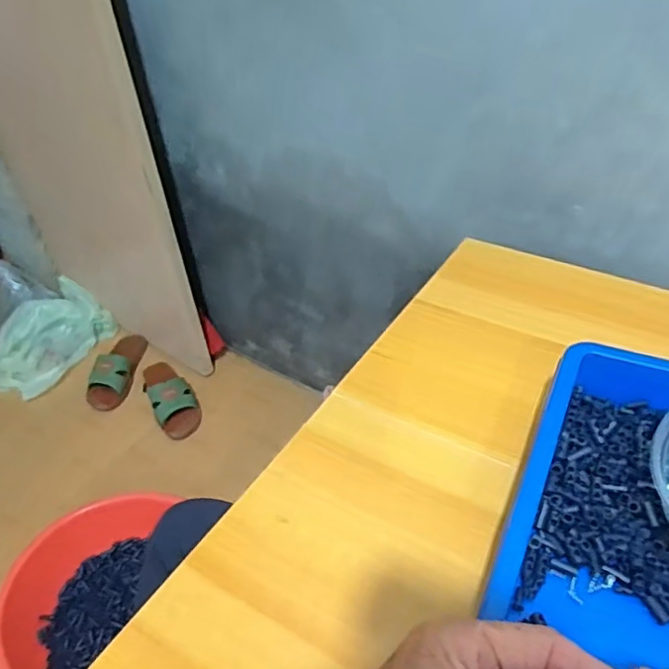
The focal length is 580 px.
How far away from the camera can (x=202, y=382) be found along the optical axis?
4.054ft

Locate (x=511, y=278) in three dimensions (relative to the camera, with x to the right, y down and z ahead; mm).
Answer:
(189, -49, 667)

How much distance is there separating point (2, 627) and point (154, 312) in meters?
0.678

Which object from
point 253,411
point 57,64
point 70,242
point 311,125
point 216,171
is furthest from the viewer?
point 70,242

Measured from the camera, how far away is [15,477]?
1.045 m

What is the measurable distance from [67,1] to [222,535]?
2.440 ft

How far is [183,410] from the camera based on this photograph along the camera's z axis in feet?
3.766

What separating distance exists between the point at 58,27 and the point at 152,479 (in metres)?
0.728

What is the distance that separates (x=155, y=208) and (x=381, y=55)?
455 mm

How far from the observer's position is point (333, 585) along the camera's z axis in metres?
0.364

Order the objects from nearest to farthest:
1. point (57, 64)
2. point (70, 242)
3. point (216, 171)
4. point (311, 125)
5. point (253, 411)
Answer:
point (311, 125) → point (57, 64) → point (216, 171) → point (253, 411) → point (70, 242)

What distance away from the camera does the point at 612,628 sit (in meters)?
0.339

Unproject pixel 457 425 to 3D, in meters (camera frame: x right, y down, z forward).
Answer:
(0.103, 0.083, 0.492)

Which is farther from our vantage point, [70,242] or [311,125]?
[70,242]

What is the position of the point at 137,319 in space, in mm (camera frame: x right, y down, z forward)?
(-443, -17, 1293)

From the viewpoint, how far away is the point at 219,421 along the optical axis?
1163mm

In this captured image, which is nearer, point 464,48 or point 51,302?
point 464,48

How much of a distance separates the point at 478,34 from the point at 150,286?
756mm

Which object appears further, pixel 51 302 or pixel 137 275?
pixel 51 302

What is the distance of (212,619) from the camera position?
1.127 feet

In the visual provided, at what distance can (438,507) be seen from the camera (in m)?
0.418

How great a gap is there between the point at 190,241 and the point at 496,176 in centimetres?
64.3

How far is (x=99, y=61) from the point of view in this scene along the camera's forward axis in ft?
2.832
